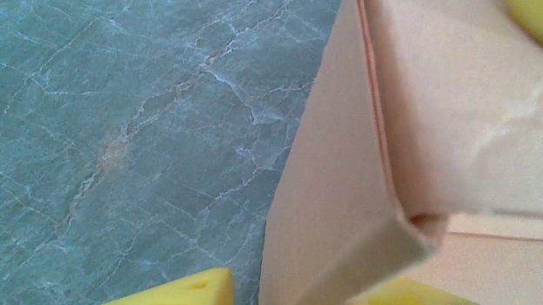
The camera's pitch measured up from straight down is 34 degrees.
